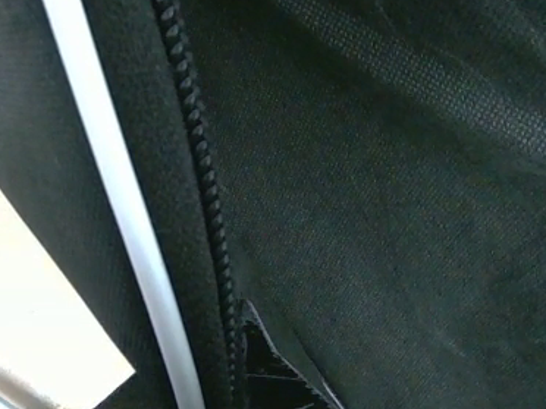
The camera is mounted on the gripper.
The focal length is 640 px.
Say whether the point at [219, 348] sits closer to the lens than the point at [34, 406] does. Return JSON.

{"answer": true}

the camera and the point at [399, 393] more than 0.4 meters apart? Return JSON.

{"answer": false}

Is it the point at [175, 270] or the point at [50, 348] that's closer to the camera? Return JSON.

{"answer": "point at [175, 270]"}

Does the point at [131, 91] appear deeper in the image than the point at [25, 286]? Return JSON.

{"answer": false}

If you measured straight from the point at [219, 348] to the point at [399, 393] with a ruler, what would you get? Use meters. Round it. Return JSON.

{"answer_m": 0.21}

